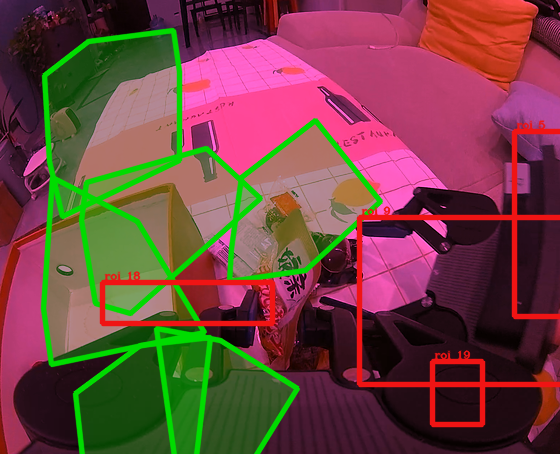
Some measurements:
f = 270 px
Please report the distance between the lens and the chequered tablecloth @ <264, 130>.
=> 16.9 in.
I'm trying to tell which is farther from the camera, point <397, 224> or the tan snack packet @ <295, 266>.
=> Point <397, 224>.
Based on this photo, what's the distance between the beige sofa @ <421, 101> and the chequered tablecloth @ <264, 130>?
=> 14.0 in.
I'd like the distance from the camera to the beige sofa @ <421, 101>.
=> 18.8 in.
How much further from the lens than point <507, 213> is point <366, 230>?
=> 5.2 in.
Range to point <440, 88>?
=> 20.5 in.
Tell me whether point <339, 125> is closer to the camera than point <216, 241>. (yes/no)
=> No.
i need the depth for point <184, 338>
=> 3.5 in.
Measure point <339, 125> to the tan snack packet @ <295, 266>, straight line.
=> 14.0 in.
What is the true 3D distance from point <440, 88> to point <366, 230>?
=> 22.2 in.
